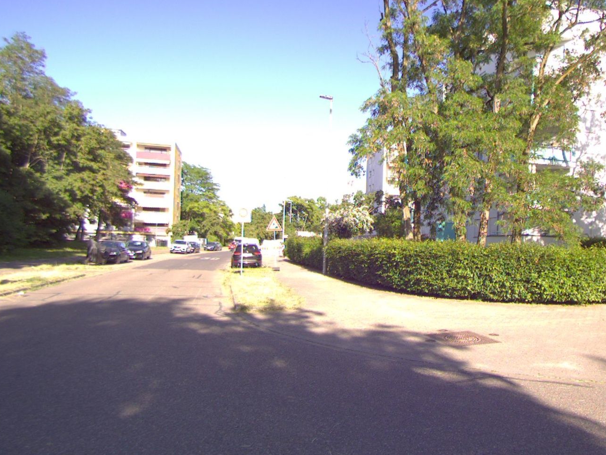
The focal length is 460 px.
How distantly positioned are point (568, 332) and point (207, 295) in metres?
9.92

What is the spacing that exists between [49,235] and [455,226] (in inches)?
1376

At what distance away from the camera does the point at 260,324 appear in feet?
30.6

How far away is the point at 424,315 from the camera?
32.9ft

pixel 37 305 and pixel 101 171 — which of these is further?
pixel 101 171

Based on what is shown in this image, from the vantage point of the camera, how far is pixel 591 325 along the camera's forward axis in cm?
862

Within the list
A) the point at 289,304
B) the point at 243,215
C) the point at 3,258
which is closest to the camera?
the point at 289,304

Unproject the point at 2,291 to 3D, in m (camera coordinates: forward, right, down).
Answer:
(14.09, -8.28, 1.75)

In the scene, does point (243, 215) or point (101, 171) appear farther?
point (101, 171)

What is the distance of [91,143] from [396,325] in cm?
3864

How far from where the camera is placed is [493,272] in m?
11.9

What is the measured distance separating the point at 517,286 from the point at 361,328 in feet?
18.0

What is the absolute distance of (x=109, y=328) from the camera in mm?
8484

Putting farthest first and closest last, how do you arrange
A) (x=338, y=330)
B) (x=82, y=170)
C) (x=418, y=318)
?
(x=82, y=170) → (x=418, y=318) → (x=338, y=330)

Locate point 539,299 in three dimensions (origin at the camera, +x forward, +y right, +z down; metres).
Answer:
(11.96, 6.51, 1.88)

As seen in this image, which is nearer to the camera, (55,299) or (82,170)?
(55,299)

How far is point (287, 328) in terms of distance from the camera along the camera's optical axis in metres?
8.81

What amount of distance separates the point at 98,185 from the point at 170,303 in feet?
105

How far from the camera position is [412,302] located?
38.7 ft

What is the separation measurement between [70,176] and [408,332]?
126ft

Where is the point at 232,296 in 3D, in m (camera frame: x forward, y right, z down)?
(13.10, -1.90, 1.84)

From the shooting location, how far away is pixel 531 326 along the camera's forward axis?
8664 mm

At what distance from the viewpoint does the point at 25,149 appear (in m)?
42.7
